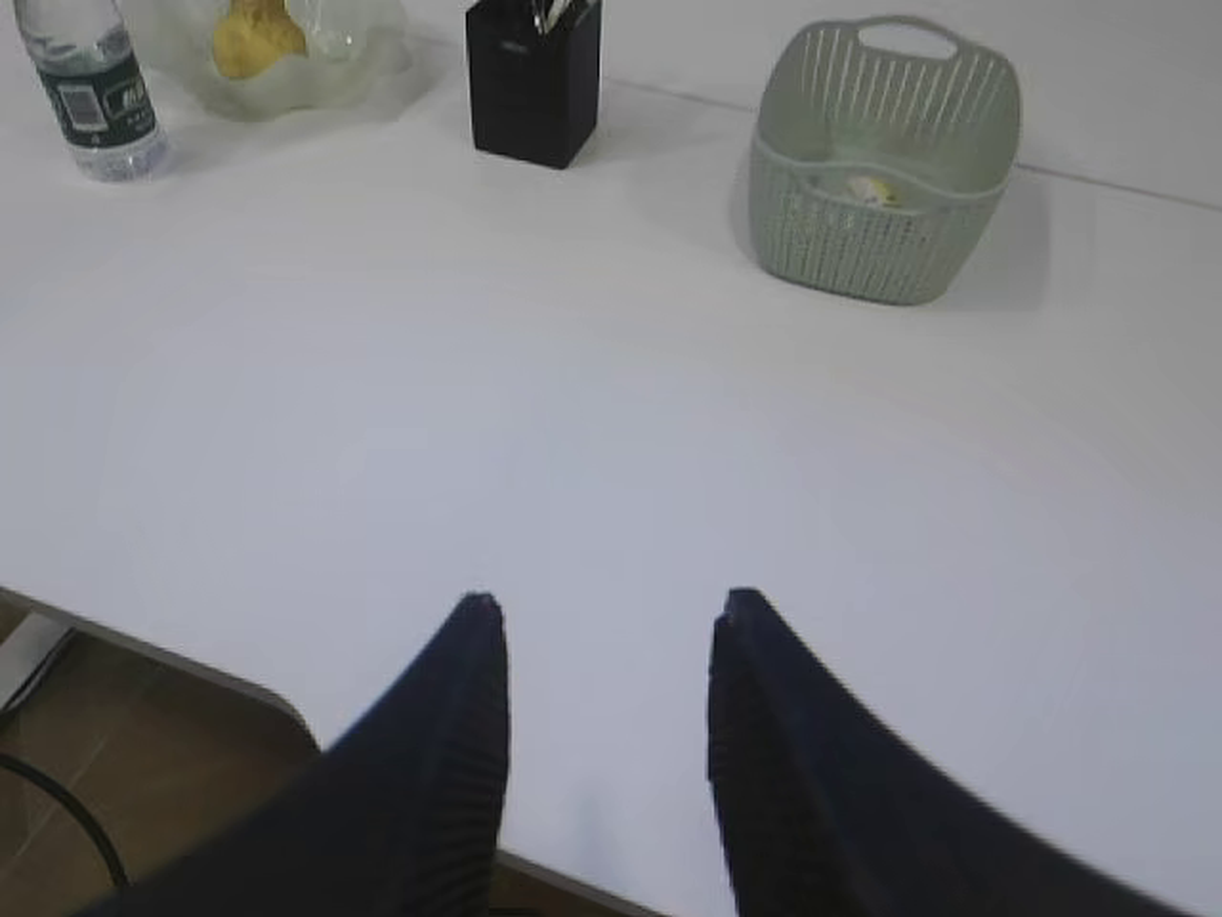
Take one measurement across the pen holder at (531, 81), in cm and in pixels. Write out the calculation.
Actual span ≈ 9.3 cm
Edge pixels: (470, 84), (598, 84)
Apparent span = 598 - 470 = 128 px
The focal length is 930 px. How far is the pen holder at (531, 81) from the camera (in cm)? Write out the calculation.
Distance = focal length × actual span / apparent span = 930 × 9.3 / 128 = 67.6 cm
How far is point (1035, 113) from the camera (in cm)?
76.4
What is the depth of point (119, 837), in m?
1.130
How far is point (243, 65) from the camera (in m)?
0.702
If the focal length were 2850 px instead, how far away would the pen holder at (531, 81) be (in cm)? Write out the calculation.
Distance = focal length × actual span / apparent span = 2850 × 9.3 / 128 = 207.1 cm
